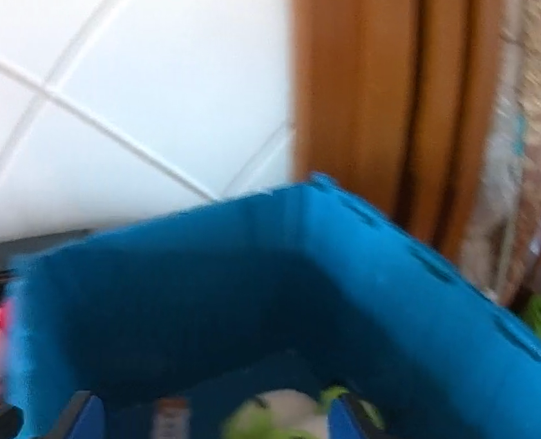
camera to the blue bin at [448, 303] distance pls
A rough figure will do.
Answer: 346 millimeters
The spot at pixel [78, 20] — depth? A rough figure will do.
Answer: 543 millimeters
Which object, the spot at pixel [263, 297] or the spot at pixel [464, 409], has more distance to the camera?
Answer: the spot at pixel [263, 297]
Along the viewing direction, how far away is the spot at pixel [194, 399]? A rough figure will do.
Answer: 529 millimeters
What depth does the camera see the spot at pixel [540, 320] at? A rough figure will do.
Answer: 967 millimeters
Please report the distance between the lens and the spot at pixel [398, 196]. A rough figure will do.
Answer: 819 millimeters
